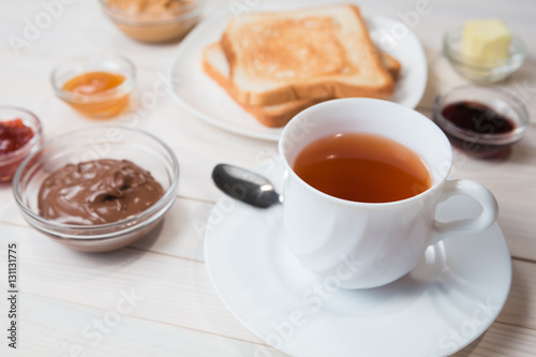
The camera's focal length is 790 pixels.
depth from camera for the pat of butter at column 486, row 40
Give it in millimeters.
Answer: 567 mm
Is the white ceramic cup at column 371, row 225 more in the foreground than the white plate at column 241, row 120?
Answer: yes
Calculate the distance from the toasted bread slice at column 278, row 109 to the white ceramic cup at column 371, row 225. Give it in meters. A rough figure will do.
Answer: 0.17 m
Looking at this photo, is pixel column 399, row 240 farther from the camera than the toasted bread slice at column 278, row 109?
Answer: no
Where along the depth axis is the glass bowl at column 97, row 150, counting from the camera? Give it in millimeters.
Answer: 508 mm
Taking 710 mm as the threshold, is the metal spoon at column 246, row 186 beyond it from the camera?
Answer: no
